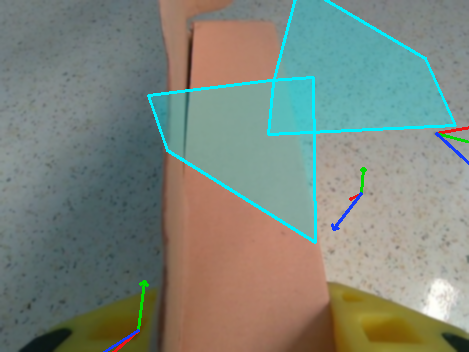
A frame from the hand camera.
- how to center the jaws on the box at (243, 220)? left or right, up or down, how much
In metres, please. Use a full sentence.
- To point right at the box at (243, 220), I need to shift 0.003 meters left and 0.025 meters up.
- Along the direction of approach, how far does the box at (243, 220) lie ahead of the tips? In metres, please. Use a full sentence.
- The box at (243, 220) lies ahead of the gripper tips, along the gripper axis, by 0.005 meters.
